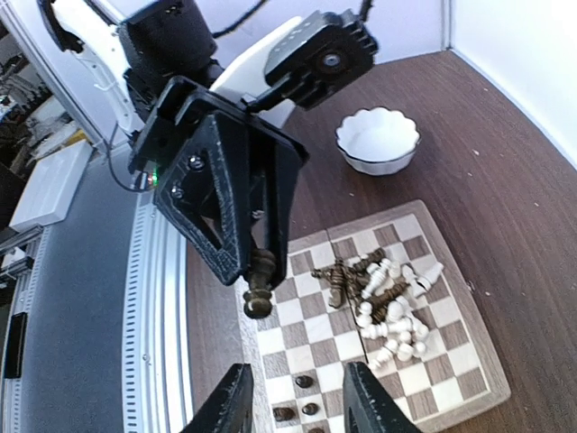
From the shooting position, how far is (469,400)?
9.81 inches

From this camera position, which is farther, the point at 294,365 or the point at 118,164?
the point at 118,164

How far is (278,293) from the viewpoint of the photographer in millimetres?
382

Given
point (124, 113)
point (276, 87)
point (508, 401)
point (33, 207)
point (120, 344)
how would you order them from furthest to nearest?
point (33, 207)
point (124, 113)
point (120, 344)
point (508, 401)
point (276, 87)

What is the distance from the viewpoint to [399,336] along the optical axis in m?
0.294

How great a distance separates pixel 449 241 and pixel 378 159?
181mm

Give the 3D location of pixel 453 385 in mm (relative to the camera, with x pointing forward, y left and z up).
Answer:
(264, -174, -185)

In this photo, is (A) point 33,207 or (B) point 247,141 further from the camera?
(A) point 33,207

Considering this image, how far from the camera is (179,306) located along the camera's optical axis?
17.06 inches

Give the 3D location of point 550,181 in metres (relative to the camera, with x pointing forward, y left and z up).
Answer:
(0.386, -0.432, 0.054)

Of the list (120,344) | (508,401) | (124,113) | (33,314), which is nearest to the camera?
(508,401)

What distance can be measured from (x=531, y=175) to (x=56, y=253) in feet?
3.284

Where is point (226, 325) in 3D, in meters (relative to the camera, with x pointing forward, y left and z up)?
(0.400, 0.092, -0.154)

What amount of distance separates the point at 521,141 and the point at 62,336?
3.104ft

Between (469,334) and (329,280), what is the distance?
18.4 centimetres

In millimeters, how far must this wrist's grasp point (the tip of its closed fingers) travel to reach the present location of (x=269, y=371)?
271

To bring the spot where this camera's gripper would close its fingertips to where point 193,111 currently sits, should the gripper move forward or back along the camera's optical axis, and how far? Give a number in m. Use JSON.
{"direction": "forward", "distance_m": 0.054}

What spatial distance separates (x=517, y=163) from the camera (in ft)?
1.385

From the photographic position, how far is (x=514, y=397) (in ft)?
0.815

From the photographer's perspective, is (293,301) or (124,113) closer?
(293,301)

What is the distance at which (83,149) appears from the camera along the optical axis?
0.741 meters

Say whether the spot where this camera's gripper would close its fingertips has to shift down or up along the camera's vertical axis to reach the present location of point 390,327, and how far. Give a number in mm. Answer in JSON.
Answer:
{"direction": "down", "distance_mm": 67}

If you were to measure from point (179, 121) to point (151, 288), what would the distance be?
399 mm

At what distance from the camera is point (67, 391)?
1.239ft

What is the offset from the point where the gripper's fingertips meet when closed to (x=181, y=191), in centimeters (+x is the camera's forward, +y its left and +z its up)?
(6.3, 6.1, 6.6)

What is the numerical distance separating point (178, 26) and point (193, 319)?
1.248 ft

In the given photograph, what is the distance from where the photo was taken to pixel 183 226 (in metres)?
0.150
